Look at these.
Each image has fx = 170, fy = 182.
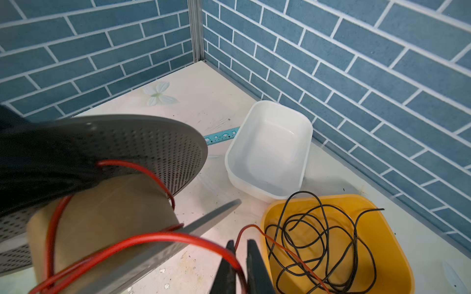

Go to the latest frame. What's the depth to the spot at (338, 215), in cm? 35.9 cm
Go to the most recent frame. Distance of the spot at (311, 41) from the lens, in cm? 38.0 cm
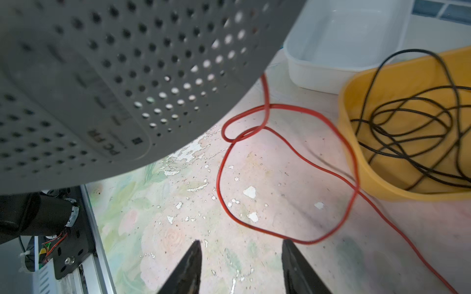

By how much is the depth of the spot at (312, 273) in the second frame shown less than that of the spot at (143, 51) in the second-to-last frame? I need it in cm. 45.1 cm
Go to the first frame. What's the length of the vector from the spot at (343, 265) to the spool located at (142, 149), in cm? 39.7 cm
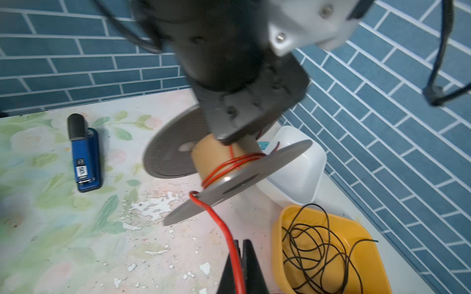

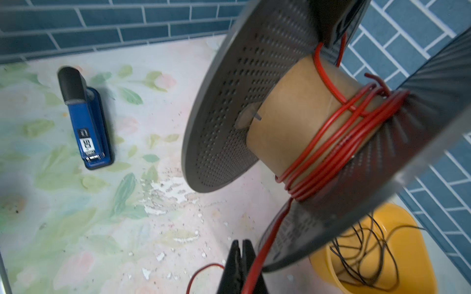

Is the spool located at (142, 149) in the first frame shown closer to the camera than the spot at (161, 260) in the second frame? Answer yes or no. Yes
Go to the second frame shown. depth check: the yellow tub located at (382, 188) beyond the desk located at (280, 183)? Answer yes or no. No
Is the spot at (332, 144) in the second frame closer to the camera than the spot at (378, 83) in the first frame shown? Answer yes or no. Yes
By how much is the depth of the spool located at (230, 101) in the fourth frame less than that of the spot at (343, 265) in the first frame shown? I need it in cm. 23.8 cm
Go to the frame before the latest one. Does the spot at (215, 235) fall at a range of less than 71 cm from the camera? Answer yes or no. Yes
